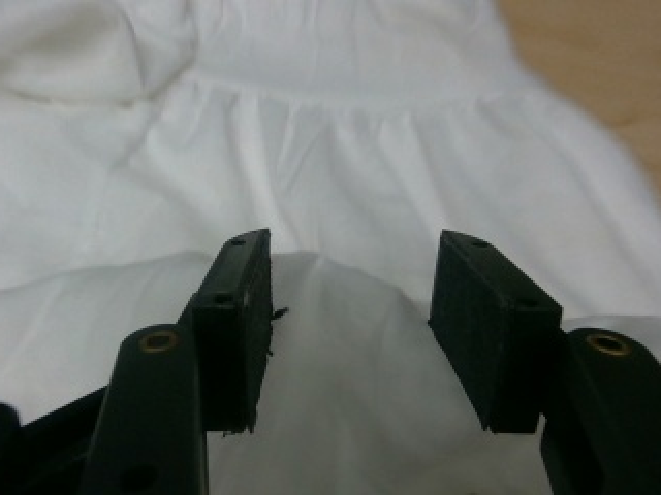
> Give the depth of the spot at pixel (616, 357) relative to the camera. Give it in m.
0.069 m
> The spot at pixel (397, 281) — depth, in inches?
7.0 in
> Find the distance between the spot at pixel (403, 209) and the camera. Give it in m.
0.197 m
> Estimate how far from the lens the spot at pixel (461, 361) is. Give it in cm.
9.0 cm
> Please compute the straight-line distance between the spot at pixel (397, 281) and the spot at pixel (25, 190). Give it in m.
0.170 m
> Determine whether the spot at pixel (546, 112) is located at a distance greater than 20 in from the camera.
no
